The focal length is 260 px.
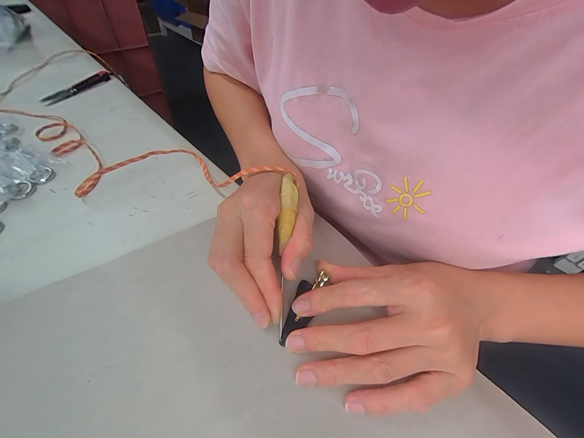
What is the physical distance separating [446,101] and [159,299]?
0.24 m

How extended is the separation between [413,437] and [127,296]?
0.713 feet

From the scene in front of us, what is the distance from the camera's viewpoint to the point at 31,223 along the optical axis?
243mm

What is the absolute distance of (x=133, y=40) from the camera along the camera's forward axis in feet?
3.74

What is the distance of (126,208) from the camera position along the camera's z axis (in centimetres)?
25.6

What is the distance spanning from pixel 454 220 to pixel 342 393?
0.14m

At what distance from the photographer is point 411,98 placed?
167 millimetres

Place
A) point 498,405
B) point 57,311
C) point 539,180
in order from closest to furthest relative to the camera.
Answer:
point 539,180 < point 498,405 < point 57,311

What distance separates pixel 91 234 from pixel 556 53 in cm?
34.5

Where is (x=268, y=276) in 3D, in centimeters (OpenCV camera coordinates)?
(-1.6, 3.9, 17.6)

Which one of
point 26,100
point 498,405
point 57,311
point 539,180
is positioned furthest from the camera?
point 26,100

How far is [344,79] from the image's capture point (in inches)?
7.36

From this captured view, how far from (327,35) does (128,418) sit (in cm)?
28.0

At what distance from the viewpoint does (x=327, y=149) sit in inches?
8.66

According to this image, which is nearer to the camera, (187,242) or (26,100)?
(187,242)

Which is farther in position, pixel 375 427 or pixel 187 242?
pixel 187 242

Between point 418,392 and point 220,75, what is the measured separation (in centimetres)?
37.2

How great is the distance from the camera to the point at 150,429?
0.15 metres

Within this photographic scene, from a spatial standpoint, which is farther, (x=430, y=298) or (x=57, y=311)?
(x=57, y=311)

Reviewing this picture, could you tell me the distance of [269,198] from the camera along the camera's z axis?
187mm

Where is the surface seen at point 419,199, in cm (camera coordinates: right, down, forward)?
(9.1, -1.4, 18.5)

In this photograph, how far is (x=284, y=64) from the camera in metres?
0.21

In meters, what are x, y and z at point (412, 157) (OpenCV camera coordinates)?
(0.083, -0.043, 0.178)
